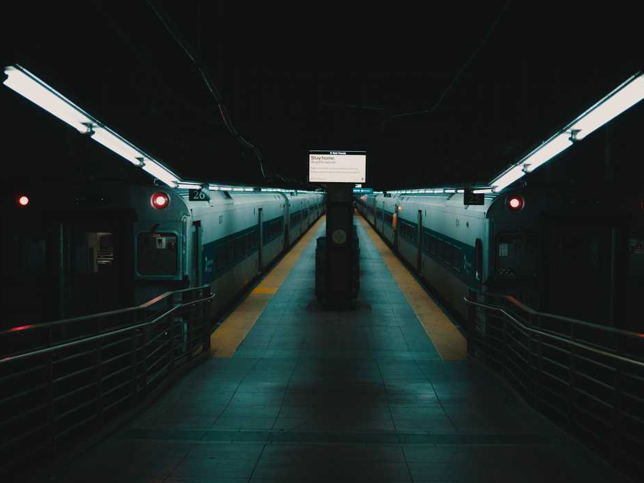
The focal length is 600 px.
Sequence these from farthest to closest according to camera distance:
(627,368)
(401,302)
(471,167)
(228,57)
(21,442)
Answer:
(471,167) > (401,302) > (228,57) > (627,368) > (21,442)

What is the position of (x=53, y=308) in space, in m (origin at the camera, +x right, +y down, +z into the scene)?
(-4.08, 1.02, 9.27)

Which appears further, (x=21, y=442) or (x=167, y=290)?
(x=167, y=290)

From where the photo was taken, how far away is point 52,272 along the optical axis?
9.21 m

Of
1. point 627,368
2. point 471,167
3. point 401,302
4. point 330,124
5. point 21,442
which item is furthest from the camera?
point 471,167

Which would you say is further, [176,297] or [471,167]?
[471,167]

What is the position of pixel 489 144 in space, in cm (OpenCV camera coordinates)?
(591, -343, 2115)

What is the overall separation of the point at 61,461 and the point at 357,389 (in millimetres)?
3513

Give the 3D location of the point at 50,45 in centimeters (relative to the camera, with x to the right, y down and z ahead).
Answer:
(-498, -360, 1116)

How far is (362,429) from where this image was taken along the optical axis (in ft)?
18.8

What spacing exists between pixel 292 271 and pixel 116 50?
973cm

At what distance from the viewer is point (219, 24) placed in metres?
9.70

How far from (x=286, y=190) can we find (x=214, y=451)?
938 inches

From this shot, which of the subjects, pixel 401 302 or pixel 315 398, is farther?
pixel 401 302

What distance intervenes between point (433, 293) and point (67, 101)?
1181 centimetres

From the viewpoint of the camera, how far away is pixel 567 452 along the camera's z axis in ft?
16.0

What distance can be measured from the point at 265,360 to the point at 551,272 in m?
4.72

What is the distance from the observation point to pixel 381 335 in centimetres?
1080

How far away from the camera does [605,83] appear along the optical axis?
574 centimetres

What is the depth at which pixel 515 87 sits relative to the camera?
485 inches

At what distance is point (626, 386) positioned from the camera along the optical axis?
835cm

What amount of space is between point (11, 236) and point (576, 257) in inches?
348

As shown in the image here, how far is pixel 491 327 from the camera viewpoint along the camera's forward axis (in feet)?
26.9
